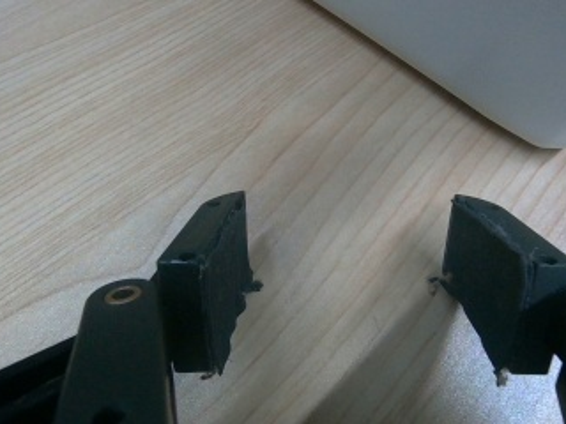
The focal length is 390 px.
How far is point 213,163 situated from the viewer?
0.407 ft

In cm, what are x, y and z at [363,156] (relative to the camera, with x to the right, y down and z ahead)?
(2.6, -1.8, 12.2)

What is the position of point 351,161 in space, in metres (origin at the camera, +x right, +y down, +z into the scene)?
(0.022, -0.016, 0.121)

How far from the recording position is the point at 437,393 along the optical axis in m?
0.091

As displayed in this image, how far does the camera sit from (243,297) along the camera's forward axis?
0.093m

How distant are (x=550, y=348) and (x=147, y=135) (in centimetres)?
12.4

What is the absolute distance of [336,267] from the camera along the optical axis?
10.7cm

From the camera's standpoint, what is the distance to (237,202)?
0.088 m

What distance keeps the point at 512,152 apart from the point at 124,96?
0.133 m

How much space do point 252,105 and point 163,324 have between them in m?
0.090

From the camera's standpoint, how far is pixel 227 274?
78 mm

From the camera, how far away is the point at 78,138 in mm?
132

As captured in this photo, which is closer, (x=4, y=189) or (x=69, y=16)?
(x=4, y=189)

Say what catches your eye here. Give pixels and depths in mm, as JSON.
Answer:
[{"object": "table", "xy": [71, 133], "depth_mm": 133}]

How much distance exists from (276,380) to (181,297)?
0.136ft

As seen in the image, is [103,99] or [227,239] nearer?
[227,239]

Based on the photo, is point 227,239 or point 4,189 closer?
point 227,239

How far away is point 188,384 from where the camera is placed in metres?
0.096
